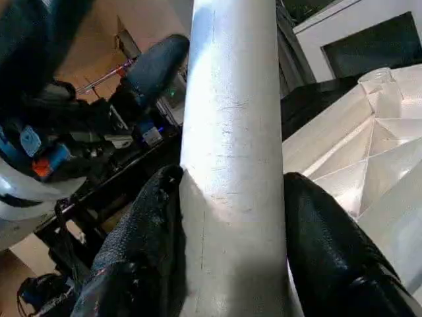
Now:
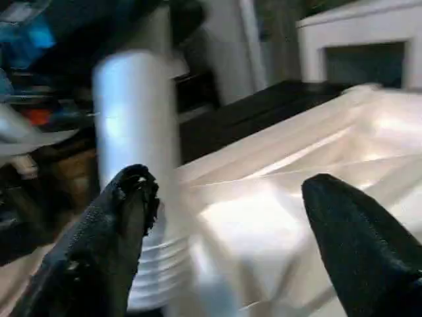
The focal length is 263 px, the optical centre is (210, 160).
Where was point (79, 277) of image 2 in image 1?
on the gripper
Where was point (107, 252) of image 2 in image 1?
on the gripper
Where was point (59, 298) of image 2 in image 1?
on the gripper
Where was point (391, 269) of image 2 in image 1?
on the gripper
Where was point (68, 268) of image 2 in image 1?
on the gripper
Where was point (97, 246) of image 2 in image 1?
on the gripper
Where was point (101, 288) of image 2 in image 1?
on the gripper
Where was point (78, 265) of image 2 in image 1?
on the gripper
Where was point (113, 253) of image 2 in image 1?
on the gripper
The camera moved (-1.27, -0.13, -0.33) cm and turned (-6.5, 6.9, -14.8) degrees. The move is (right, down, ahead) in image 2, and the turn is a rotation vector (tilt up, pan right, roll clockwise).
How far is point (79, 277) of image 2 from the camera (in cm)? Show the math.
Same point in image 1: it moves with the camera, so can't triangulate
Depth ≈ 5.2 cm
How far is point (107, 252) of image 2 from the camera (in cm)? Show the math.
Same point in image 1: it moves with the camera, so can't triangulate
Depth ≈ 5.9 cm
